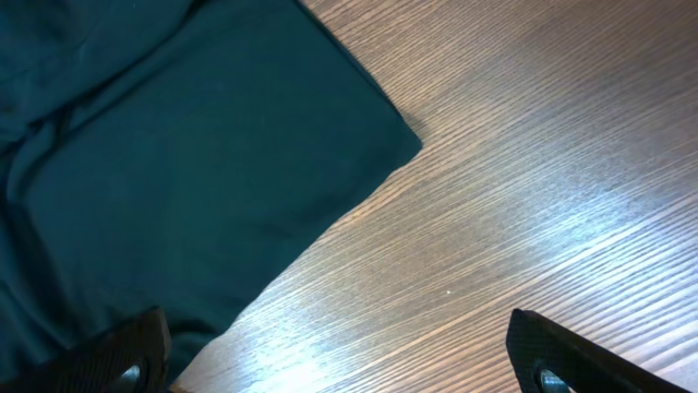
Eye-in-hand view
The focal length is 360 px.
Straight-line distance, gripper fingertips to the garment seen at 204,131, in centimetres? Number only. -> 21.9
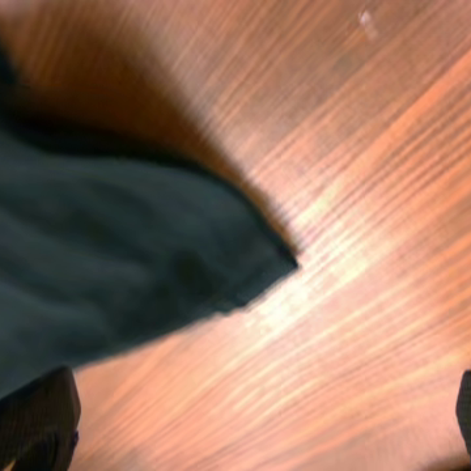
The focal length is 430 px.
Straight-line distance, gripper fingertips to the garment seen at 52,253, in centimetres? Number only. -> 10.6
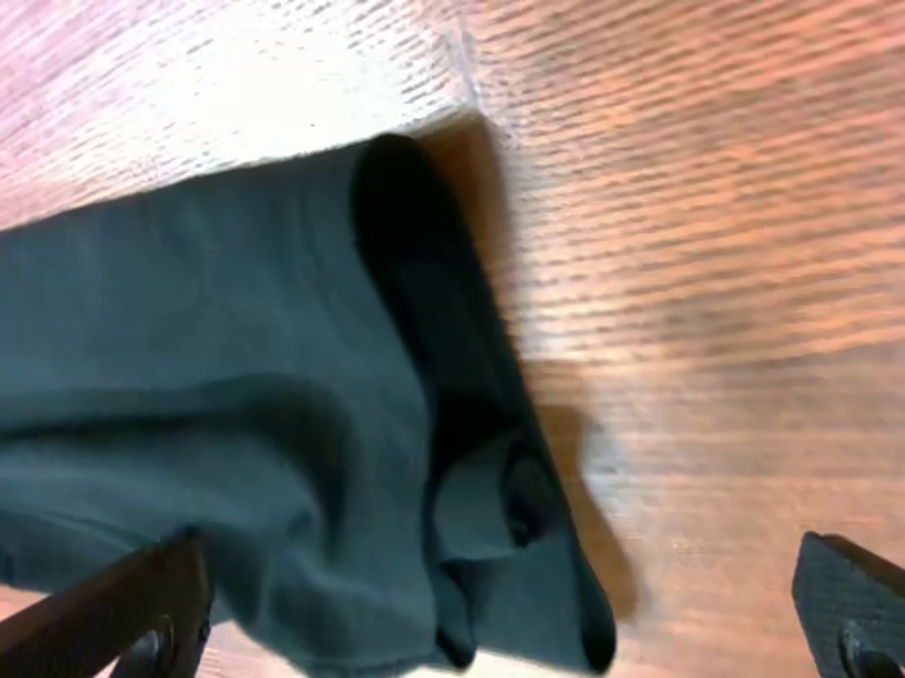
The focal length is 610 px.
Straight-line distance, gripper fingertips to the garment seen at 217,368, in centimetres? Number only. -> 12.8
